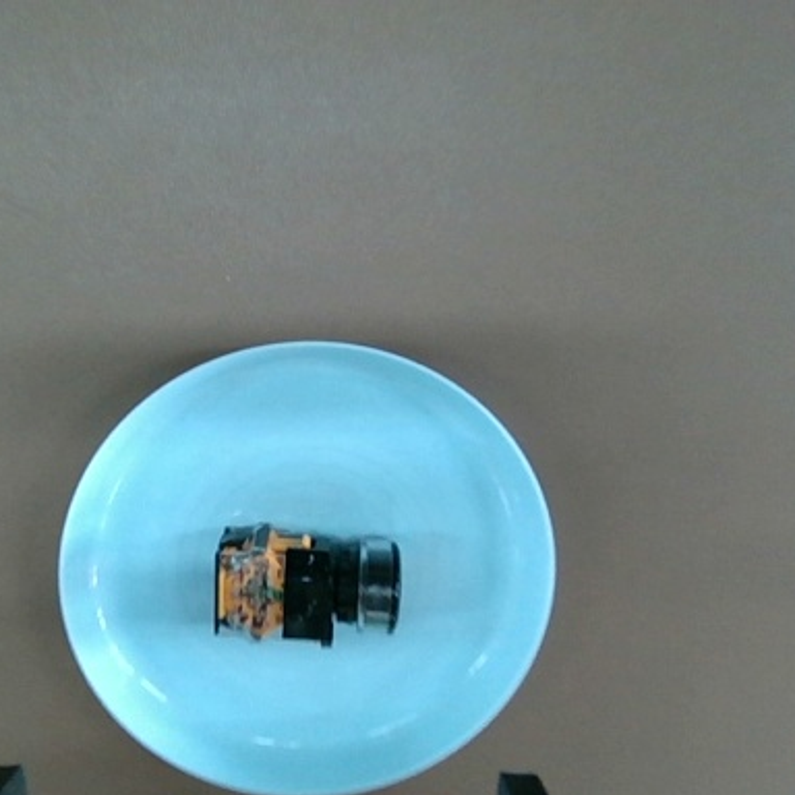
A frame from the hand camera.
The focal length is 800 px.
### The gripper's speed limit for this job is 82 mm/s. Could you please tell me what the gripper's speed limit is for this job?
The gripper's speed limit for this job is 82 mm/s.

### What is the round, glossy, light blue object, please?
A plate

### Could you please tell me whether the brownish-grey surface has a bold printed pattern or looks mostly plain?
The brownish-grey surface looks mostly plain, with no bold printed pattern.

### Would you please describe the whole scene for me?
A light blue round plate rests on a plain brownish-grey surface. A small black and orange part with a shiny, rounded end lies on its side on the plate. Dark tips, likely the gripper's, show at the bottom edge of the photo.

### Would the hand remain short of the plate at [307, 715] following a 400 mm forward move along its axis?
no

### How far should you strafe to line up with the plate at [307, 715] (mm)?
right: 6 mm

